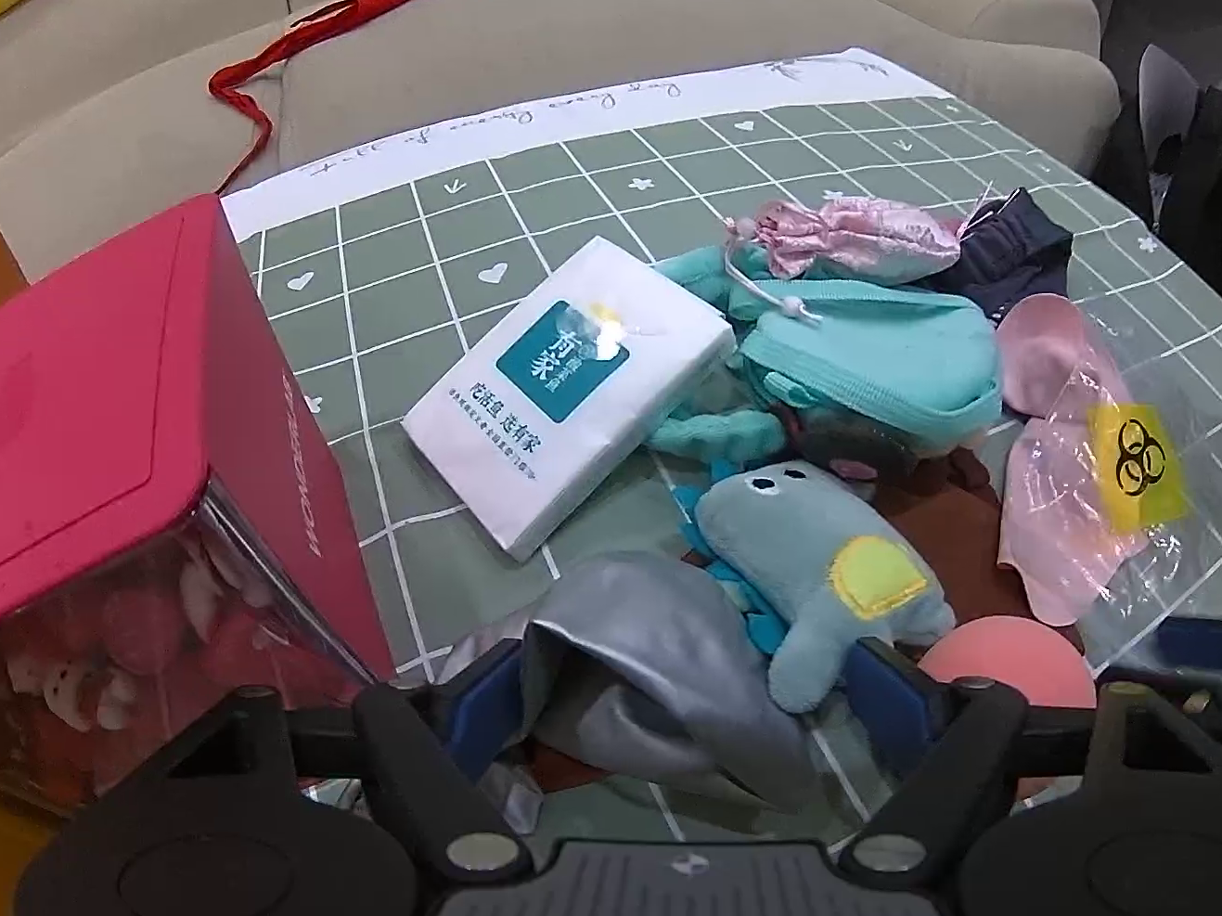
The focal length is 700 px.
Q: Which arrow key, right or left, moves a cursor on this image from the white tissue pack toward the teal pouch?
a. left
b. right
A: b
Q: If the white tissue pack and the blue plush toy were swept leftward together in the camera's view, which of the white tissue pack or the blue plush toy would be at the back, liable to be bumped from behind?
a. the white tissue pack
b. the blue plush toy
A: b
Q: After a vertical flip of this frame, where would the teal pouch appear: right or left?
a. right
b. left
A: a
